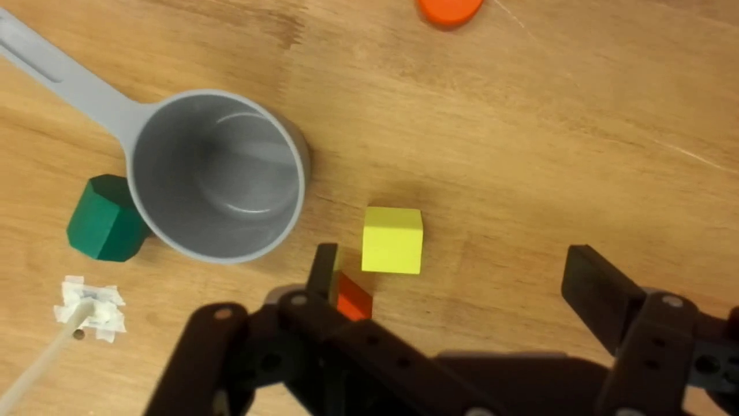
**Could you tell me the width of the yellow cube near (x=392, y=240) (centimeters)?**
3.5 cm.

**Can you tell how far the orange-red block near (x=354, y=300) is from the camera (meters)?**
0.258 m.

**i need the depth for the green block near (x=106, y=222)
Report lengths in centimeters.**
23.4 cm.

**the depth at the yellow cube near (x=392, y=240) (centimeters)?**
23.9 cm.

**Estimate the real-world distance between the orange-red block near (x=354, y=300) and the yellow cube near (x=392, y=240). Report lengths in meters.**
0.048 m.

